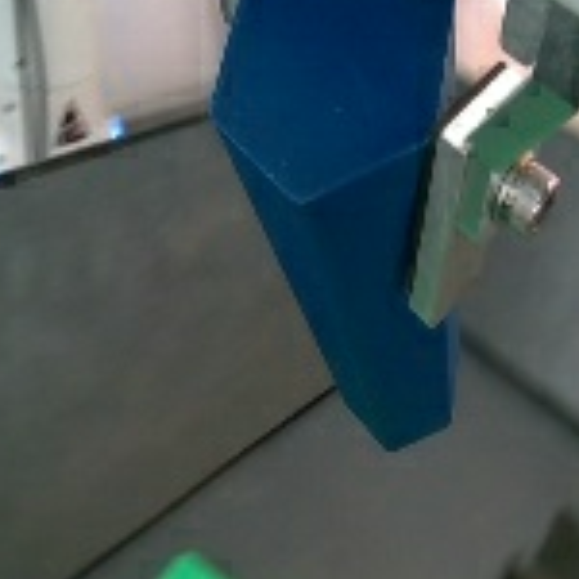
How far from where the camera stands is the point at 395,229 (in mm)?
128

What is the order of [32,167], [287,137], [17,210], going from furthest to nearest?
[32,167], [17,210], [287,137]

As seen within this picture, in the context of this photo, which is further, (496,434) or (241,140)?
(496,434)

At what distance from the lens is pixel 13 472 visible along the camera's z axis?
399 mm

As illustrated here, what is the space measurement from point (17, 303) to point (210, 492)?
0.176 metres

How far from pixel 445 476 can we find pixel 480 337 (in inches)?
6.01

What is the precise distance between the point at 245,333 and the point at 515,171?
420mm

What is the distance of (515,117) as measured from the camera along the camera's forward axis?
10.4cm

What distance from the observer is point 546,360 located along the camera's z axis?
57.9 centimetres

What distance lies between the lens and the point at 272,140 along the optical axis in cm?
12.0

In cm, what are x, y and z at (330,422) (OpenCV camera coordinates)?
(3.7, 8.9, 53.6)

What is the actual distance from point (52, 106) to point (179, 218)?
18.5cm

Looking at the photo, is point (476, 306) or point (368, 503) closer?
point (368, 503)

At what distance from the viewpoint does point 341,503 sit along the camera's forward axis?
0.476 meters

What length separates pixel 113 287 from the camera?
457 millimetres

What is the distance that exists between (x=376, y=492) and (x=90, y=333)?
24.1 cm

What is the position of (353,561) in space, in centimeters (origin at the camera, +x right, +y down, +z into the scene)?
(4.7, 15.2, 44.2)

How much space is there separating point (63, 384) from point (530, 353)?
1.403 feet

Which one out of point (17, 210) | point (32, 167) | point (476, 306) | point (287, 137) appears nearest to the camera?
point (287, 137)

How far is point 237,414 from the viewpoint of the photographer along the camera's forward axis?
19.60 inches

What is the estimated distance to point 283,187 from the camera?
116mm

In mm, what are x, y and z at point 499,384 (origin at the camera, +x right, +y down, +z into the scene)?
(210, 71, 592)

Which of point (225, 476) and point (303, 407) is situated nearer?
point (225, 476)
